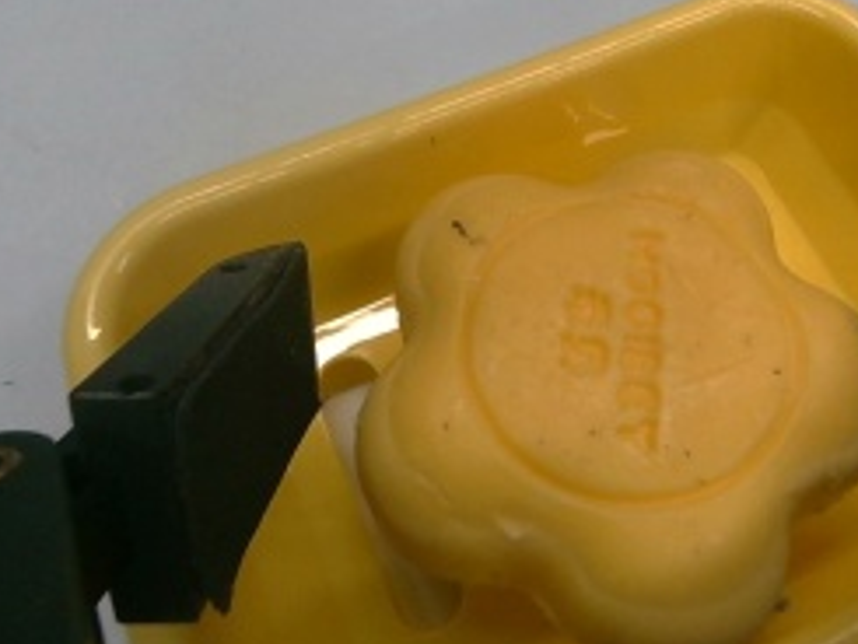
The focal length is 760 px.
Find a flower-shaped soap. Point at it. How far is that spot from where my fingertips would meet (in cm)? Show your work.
Where the fingertips would meet: at (587, 292), depth ≈ 11.2 cm
Flower-shaped soap: at (635, 393), depth ≈ 8.4 cm
Ahead = object depth - fingertip depth = 8.4 - 11.2 = -2.8 cm
Right of the fingertips ≈ 0.3 cm
Down from the fingertips ≈ 0.9 cm
Straight-line distance = √(ahead² + right² + down²) = √((-2.8)² + 0.3² + 0.9²) = 3.0 cm
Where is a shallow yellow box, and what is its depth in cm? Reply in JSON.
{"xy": [758, 78], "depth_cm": 13.0}
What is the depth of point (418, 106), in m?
0.111
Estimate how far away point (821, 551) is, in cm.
9.7
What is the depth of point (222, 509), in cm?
6.9
